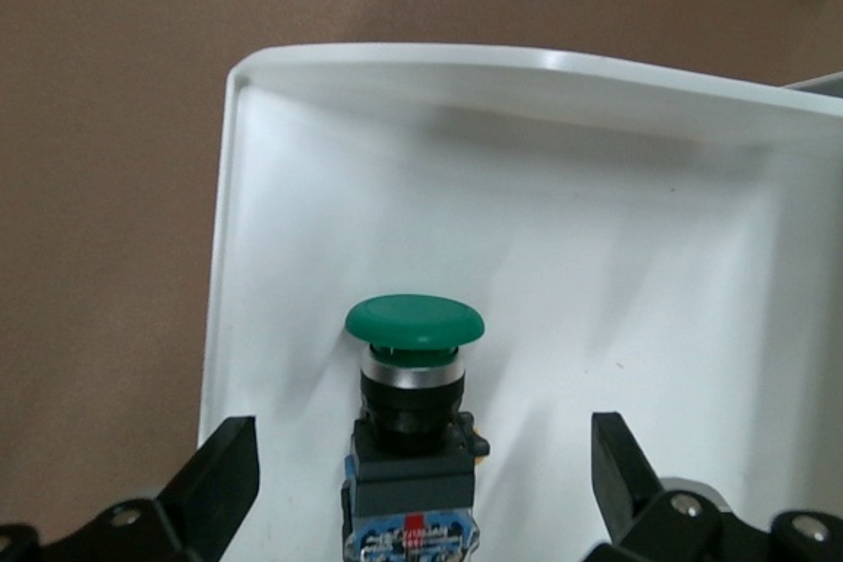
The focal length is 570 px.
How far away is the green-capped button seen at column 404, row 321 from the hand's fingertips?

Something like 3.1 cm.

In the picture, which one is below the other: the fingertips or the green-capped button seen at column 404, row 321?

In the picture, the fingertips are below the green-capped button seen at column 404, row 321.

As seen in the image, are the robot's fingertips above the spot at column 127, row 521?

Yes.

